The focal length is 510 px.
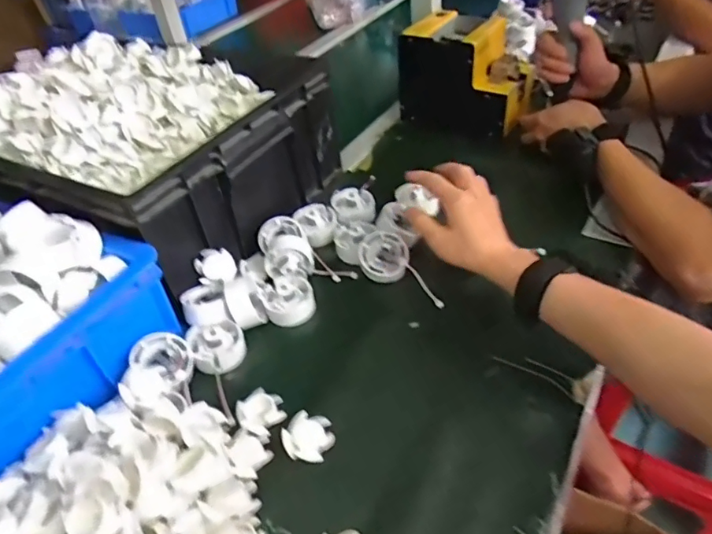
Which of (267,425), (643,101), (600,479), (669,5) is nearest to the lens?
(267,425)

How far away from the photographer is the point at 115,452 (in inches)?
15.76

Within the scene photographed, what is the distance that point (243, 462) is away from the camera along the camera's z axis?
1.436ft

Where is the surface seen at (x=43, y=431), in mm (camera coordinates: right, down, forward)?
(-259, 137, 431)

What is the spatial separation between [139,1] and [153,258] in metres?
1.218

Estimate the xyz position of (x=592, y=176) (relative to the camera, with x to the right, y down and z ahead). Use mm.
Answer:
(284, -109, 607)

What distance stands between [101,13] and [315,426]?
1.180m

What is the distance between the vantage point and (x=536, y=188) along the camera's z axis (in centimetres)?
73.6

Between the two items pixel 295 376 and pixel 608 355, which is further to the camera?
pixel 295 376

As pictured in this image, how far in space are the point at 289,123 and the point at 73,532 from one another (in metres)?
0.447

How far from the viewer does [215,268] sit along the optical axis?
56.3 centimetres

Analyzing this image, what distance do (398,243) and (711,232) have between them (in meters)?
0.316

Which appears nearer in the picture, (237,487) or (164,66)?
(237,487)

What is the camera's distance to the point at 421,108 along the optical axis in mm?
805

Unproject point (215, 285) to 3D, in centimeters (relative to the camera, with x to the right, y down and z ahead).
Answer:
(-15.4, 2.0, 56.6)

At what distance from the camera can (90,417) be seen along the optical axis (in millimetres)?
429

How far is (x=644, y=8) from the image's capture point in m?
1.130

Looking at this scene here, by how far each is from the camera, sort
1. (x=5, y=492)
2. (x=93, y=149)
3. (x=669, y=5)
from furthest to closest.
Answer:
(x=669, y=5), (x=93, y=149), (x=5, y=492)

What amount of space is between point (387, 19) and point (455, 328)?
1152 mm

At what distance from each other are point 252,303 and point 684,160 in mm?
1184

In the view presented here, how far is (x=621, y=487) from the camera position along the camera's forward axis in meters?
0.918

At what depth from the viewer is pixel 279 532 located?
396 mm

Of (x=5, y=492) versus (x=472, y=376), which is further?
(x=472, y=376)
